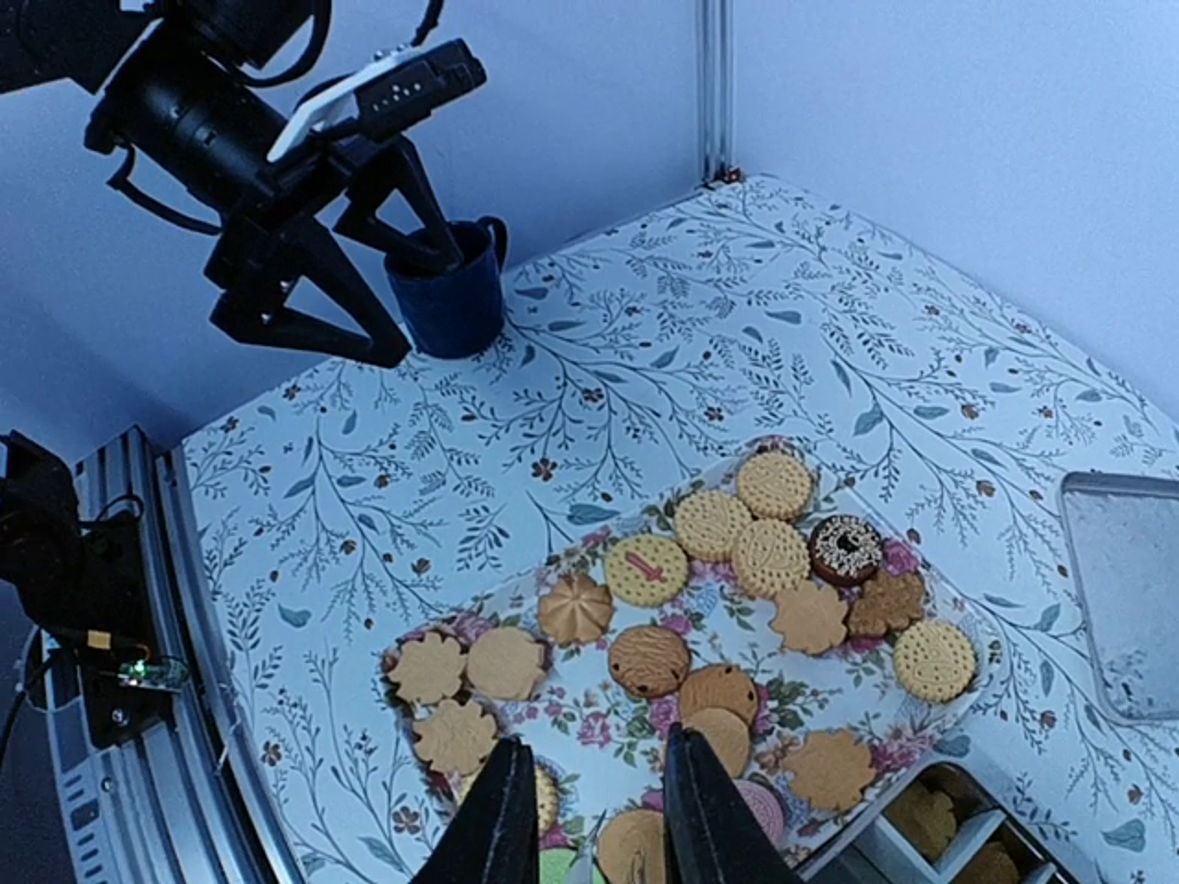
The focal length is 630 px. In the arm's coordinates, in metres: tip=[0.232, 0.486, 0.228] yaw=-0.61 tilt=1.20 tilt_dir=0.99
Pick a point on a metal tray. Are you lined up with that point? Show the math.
Metal tray: pixel (1119, 516)
Going straight down, the gripper lands at: (643, 862)
Gap right in the picture ≈ 0.354 m
Gap up in the picture ≈ 0.157 m
Picture right, in the arm's axes = (cos(yaw), sin(yaw)) = (cos(-0.61), sin(-0.61)) = (0.820, -0.573)
Picture up, in the arm's axes = (-sin(yaw), cos(yaw)) = (0.573, 0.820)
Move = gap right · picture right + gap up · picture up = 0.354 · (0.820, -0.573) + 0.157 · (0.573, 0.820) = (0.380, -0.074) m
New position = tip + move = (0.232, 0.486) + (0.380, -0.074) = (0.612, 0.412) m
Distance to move = √(0.380² + (-0.074)²) = 0.387 m
Lined up (within 0.02 m)? 0.387 ≥ 0.02, so no
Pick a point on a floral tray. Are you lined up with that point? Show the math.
Floral tray: pixel (583, 726)
Going straight down, the gripper lands at: (643, 862)
Gap right in the picture ≈ -0.027 m
Gap up in the picture ≈ 0.072 m
Picture right, in the arm's axes = (cos(yaw), sin(yaw)) = (cos(-0.61), sin(-0.61)) = (0.820, -0.573)
Picture up, in the arm's axes = (-sin(yaw), cos(yaw)) = (0.573, 0.820)
Move = gap right · picture right + gap up · picture up = -0.027 · (0.820, -0.573) + 0.072 · (0.573, 0.820) = (0.019, 0.075) m
New position = tip + move = (0.232, 0.486) + (0.019, 0.075) = (0.251, 0.561) m
Distance to move = √(0.019² + 0.075²) = 0.077 m
Lined up (within 0.02 m)? 0.077 ≥ 0.02, so no
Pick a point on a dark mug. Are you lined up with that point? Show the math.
Dark mug: pixel (452, 312)
Going straight down, the gripper lands at: (643, 862)
Gap right in the picture ≈ -0.121 m
Gap up in the picture ≈ 0.370 m
Picture right, in the arm's axes = (cos(yaw), sin(yaw)) = (cos(-0.61), sin(-0.61)) = (0.820, -0.573)
Picture up, in the arm's axes = (-sin(yaw), cos(yaw)) = (0.573, 0.820)
Move = gap right · picture right + gap up · picture up = -0.121 · (0.820, -0.573) + 0.370 · (0.573, 0.820) = (0.113, 0.373) m
New position = tip + move = (0.232, 0.486) + (0.113, 0.373) = (0.345, 0.859) m
Distance to move = √(0.113² + 0.373²) = 0.390 m
Lined up (within 0.02 m)? 0.390 ≥ 0.02, so no
